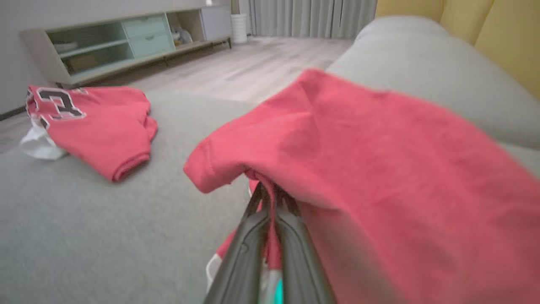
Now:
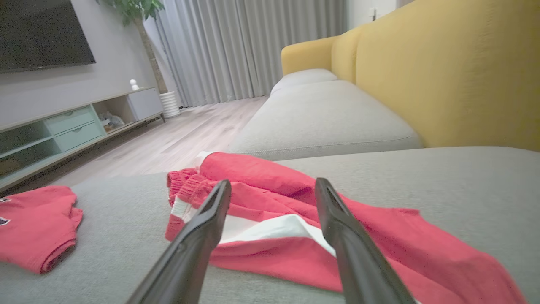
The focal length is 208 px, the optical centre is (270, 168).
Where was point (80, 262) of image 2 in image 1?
[154, 181]
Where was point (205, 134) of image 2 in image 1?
[269, 70]
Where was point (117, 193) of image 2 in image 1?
[191, 111]
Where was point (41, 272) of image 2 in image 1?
[113, 180]
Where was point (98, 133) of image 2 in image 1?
[168, 46]
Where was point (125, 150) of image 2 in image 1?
[190, 69]
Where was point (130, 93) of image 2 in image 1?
[203, 8]
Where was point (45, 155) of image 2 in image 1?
[119, 57]
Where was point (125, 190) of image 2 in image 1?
[199, 110]
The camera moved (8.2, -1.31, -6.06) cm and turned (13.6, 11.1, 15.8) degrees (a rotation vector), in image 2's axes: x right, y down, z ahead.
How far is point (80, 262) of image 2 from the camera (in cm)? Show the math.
Same point in image 1: (154, 181)
Lens distortion: too large to triangulate
Depth ≈ 24.6 cm
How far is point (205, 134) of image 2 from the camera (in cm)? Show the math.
Same point in image 1: (269, 70)
Lens distortion: small
Corrected for the turn = (269, 70) rotated by (-13.6, -11.1, -15.8) degrees = (211, 132)
Shift in x = 211 − 205 = 6 px, too small to triangulate
Depth ≈ 205.2 cm
